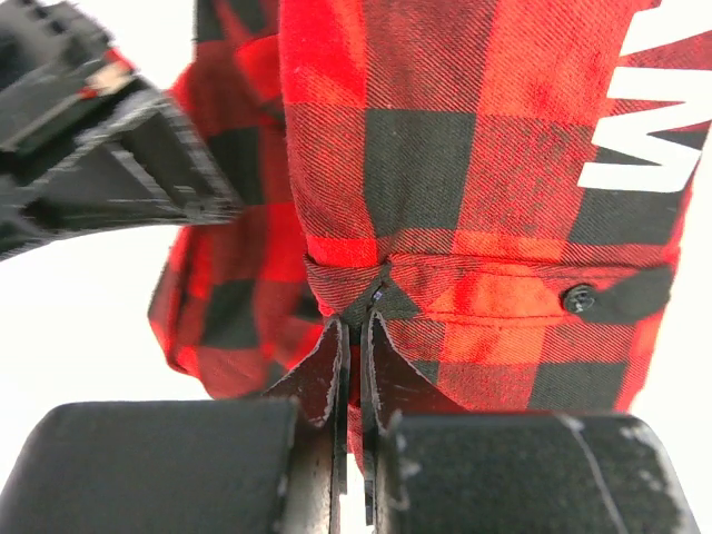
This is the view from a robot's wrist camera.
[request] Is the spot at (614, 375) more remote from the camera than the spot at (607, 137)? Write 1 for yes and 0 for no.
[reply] 1
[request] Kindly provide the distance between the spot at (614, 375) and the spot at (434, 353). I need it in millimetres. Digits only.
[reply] 71
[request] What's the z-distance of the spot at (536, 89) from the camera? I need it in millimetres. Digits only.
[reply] 121
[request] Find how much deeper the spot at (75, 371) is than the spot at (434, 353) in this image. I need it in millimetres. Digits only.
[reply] 125
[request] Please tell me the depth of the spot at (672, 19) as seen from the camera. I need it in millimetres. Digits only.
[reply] 117
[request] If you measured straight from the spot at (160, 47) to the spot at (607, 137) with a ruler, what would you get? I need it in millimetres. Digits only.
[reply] 208
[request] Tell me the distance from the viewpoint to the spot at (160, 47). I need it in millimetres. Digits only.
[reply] 216
